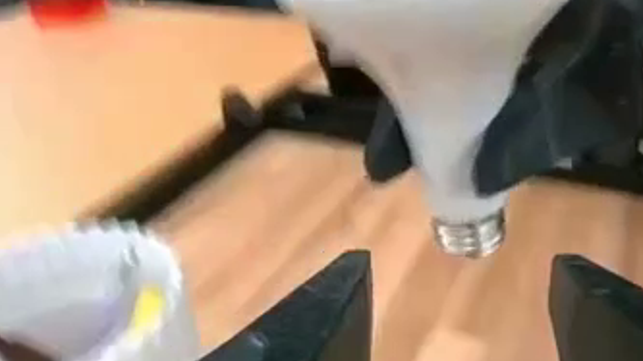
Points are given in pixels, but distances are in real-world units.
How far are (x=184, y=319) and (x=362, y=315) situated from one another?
0.712 feet

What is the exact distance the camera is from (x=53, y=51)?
39.88 inches

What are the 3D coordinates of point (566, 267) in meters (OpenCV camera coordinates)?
(0.039, 0.014, 0.095)

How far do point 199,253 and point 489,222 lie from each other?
1.121 feet

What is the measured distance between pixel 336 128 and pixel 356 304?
575 mm

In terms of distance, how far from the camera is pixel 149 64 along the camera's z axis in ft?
3.046

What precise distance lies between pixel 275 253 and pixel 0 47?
0.772 metres

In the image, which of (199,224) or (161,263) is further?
(199,224)

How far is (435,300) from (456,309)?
18 mm

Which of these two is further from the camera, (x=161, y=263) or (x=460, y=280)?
(x=460, y=280)

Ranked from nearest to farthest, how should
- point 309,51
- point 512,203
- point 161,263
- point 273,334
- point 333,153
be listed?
point 273,334, point 161,263, point 512,203, point 333,153, point 309,51

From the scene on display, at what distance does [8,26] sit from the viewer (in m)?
1.155

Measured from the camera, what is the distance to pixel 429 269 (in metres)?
0.466

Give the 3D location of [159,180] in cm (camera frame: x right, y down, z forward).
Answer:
(-14.7, 0.0, 59.7)

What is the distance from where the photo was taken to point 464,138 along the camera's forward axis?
0.180 metres

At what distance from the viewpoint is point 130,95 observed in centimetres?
82.5

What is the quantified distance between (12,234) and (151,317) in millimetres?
351

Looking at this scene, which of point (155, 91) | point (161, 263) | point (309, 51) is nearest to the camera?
point (161, 263)

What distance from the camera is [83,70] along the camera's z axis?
0.921 m

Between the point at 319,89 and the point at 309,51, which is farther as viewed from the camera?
the point at 309,51

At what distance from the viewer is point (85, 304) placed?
319mm

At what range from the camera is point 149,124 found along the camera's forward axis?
0.742m

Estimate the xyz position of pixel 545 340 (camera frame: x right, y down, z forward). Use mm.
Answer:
(146, 104, 393)
